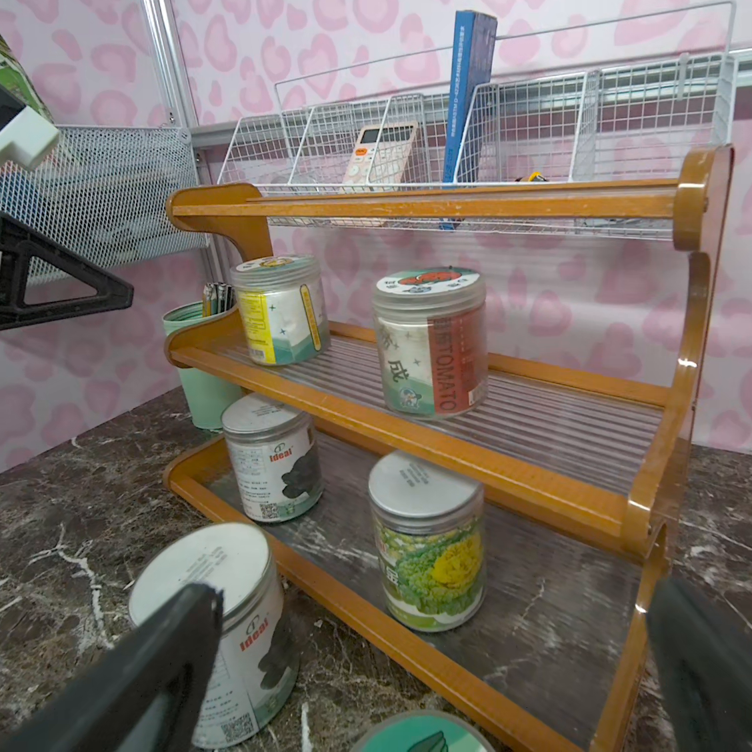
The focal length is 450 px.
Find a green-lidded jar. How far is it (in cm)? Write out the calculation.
Location: (430, 303)
Opposite edges: (378, 349), (486, 337)
Size in pixels = √((486 − 378)² + (349 − 337)²) = 109 px
Real size ≈ 7.7 cm
Distance = focal length × real size ÷ size in pixels = 450 × 7.7 ÷ 109 = 31.8 cm
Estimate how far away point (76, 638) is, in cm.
37.1
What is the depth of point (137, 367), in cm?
78.8
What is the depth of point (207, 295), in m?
0.634
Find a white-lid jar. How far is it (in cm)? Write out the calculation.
Location: (426, 503)
Opposite edges: (377, 542), (483, 540)
Size in pixels = √((483 − 377)² + (542 − 540)²) = 106 px
Real size ≈ 7.6 cm
Distance = focal length × real size ÷ size in pixels = 450 × 7.6 ÷ 106 = 32.3 cm
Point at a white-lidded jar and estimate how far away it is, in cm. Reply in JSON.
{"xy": [270, 437], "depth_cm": 41.7}
